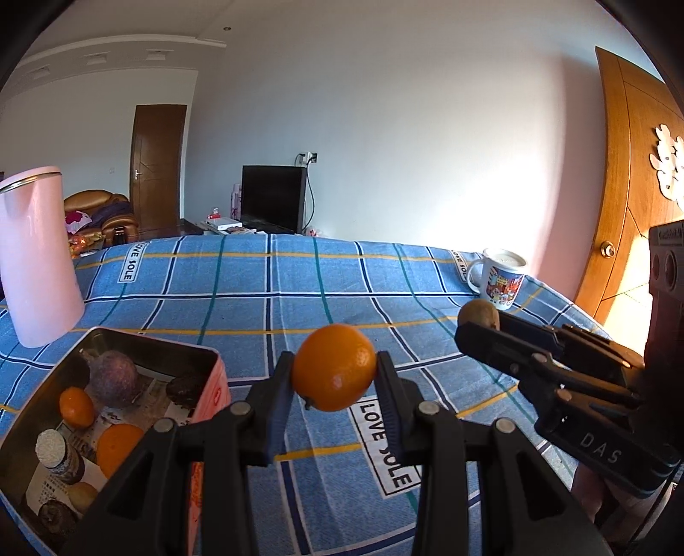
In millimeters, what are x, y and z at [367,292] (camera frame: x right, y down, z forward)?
(51, -1, 407)

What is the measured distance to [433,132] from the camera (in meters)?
1.06

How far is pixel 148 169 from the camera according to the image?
116.63 inches

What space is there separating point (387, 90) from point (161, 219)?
3925 millimetres

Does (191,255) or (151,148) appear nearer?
(191,255)

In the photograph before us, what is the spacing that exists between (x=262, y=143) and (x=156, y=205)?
2.63m

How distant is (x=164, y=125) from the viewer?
2.80 metres

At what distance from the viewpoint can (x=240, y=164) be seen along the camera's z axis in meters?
2.24

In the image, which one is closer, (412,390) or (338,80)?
(412,390)

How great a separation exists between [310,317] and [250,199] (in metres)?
1.89

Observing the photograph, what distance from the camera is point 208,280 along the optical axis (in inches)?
13.77

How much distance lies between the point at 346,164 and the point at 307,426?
1563 millimetres

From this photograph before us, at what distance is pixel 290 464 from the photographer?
5.92 inches

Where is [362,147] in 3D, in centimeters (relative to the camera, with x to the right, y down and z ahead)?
(16.1, -85.1, 135.7)

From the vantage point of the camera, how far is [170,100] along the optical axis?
263.8cm

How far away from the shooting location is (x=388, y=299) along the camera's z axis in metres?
0.41

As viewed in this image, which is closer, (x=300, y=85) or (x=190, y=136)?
(x=300, y=85)

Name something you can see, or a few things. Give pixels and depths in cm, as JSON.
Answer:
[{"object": "tin", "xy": [212, 377], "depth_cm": 15.7}]
